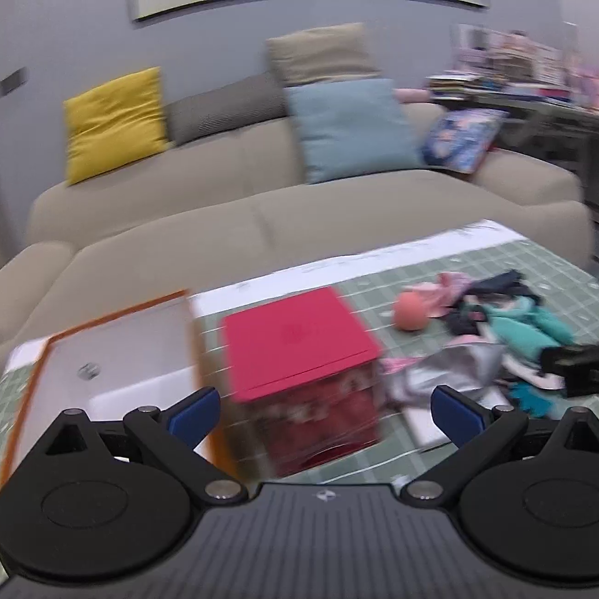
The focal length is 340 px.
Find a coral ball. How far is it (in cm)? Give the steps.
Pixel: (409, 310)
Edge pixels: (410, 291), (410, 331)
Size in the image = 331 − 291 = 40 px
Physical size ≈ 5.3 cm
Distance = focal length × physical size / size in the image = 340 × 5.3 / 40 = 45.0 cm
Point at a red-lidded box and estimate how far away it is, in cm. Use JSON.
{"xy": [302, 356], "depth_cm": 27.5}
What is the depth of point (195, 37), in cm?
105.3
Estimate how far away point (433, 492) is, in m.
0.06
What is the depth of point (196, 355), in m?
0.29
